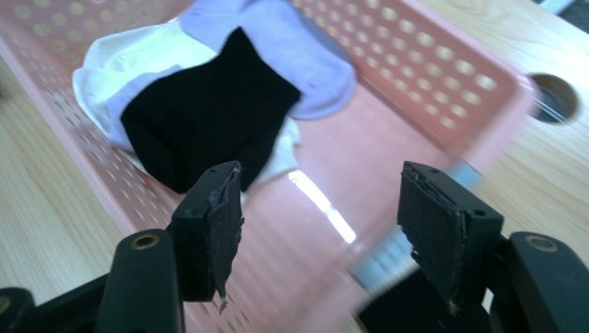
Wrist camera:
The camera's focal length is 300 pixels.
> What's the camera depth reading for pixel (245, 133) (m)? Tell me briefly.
The distance from the camera to pixel (245, 133) is 0.215 m.
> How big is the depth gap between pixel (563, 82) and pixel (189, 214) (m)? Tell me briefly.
The range offset of pixel (563, 82) beyond pixel (189, 214) is 0.187 m.
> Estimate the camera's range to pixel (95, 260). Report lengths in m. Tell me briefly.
Seen from the camera, pixel (95, 260) lies at a depth of 0.220 m.
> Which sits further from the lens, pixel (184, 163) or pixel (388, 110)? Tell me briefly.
Of the pair pixel (388, 110) and pixel (184, 163), the one farther out is pixel (388, 110).
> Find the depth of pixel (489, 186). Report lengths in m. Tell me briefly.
Measured from the camera, pixel (489, 186) is 0.228 m away.
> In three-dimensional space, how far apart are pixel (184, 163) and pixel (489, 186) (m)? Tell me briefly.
Pixel (184, 163) and pixel (489, 186) sit about 0.226 m from each other.
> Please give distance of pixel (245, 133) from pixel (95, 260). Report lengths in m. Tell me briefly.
distance from pixel (245, 133) to pixel (95, 260) is roughly 0.144 m
